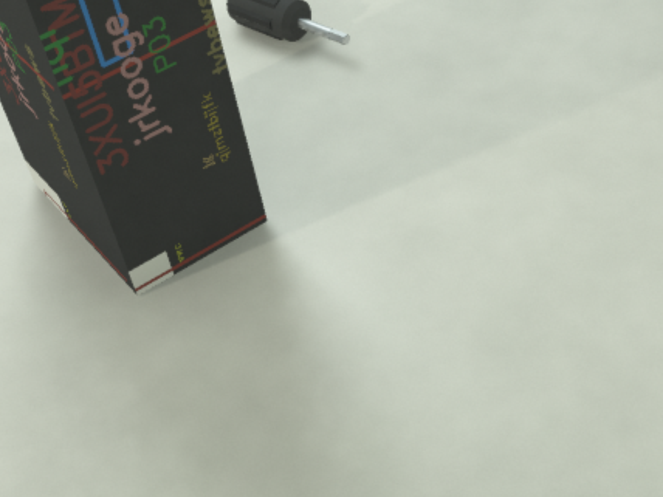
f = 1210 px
**What depth would a depth sensor at the camera report for the screwdriver at pixel (274, 13)?
1: 106.9 centimetres
2: 60.6 centimetres
3: 19.5 centimetres
4: 34.4 centimetres**
2

**Give the 3D distance separating the screwdriver at pixel (274, 13) and the surface at (216, 133).
1: 40.8 centimetres
2: 14.8 centimetres
3: 24.5 centimetres
4: 67.8 centimetres**
2

**Please tell me the depth of the surface at (10, 290) as seen from the camera.
1: 138.4 centimetres
2: 51.3 centimetres
3: 84.2 centimetres**
2

**For this image, determine the depth of the surface at (96, 215).
1: 48.4 centimetres
2: 81.7 centimetres
3: 137.9 centimetres**
1

**need distance the surface at (10, 290) to the surface at (462, 194)
1: 19.5 centimetres
2: 37.7 centimetres**
1

**From where this photo was taken, how far away is the surface at (358, 301)?
1: 47.6 centimetres
2: 29.7 centimetres**
1

**What's the range from the camera to the surface at (237, 189)?
1: 9.1 centimetres
2: 50.0 centimetres
3: 16.1 centimetres
4: 28.3 centimetres**
2

**How far is the surface at (237, 189) located from the surface at (659, 428)?
1: 34.0 centimetres
2: 11.2 centimetres
3: 19.5 centimetres**
3

